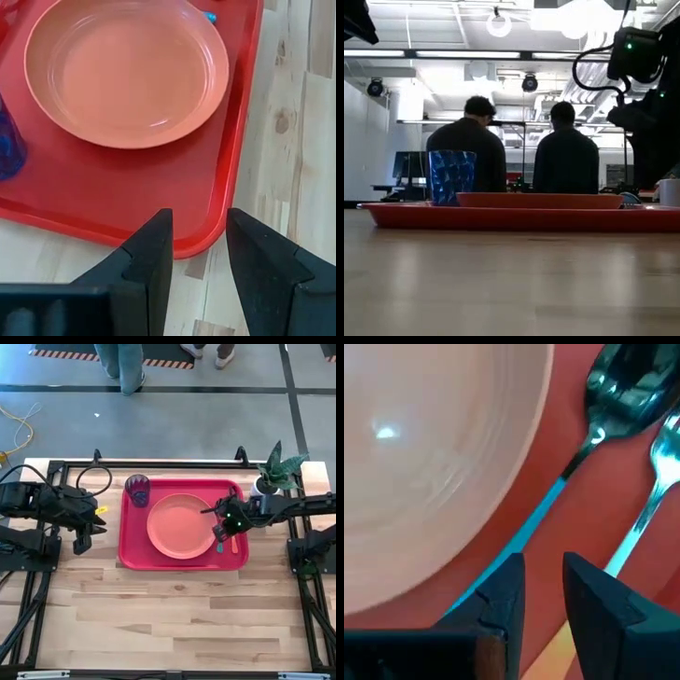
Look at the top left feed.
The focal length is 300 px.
Q: Find which of the surface at (269, 86) and the tray located at (61, 202) lies farther from the camera. Reply in plain English.
A: That would be the surface at (269, 86).
Q: Find which of the surface at (145, 23) and the surface at (300, 201) lies farther from the camera. Reply in plain English.
A: That would be the surface at (145, 23).
Q: What distance separates the surface at (300, 216) from the camera? Reply in plain English.
A: It's 36.5 centimeters away.
Q: Estimate the distance that separates the surface at (234, 300) and the tray located at (61, 202). Reply in plain English.
A: roughly 21.9 centimeters
Q: Now find how far the surface at (145, 23) is from the surface at (300, 216). Reply in plain English.
A: 34.3 centimeters or so.
Q: 10 centimeters — is the surface at (58, 220) closer than that to the camera? True or false?
A: False.
Q: What's the depth to the surface at (227, 163)? Reply in plain English.
A: Looks like 36.0 centimeters.
Q: Find the distance between the surface at (234, 300) and the camera. Reply in plain English.
A: The surface at (234, 300) sits about 32.3 centimeters away.
